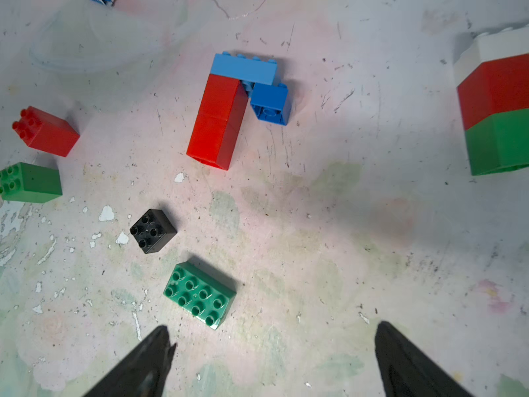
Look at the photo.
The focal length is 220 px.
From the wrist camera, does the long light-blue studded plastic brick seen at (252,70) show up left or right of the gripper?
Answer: Left!
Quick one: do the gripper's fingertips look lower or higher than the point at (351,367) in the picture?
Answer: The gripper's fingertips are higher in the picture.
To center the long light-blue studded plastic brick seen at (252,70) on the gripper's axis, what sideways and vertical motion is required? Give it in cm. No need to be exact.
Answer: Move 2 centimeters to the left and 10 centimeters up.
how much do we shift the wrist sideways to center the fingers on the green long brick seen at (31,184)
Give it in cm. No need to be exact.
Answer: That's 27 centimeters to the left.
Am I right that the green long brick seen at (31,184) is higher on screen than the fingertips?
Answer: Yes.
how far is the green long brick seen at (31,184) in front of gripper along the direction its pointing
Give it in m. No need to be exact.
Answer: I'd say 0.17 meters.
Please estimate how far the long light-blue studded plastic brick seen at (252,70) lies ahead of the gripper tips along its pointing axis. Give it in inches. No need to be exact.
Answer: Roughly 7 inches.
